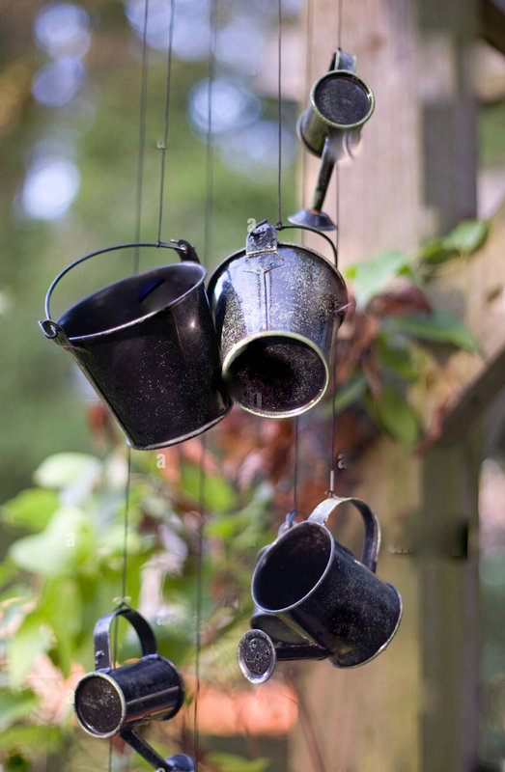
the hanging metal bucket located at (x=148, y=348) span (mm): 76
the hanging metal bucket located at (x=148, y=348) observed depth (mm): 455
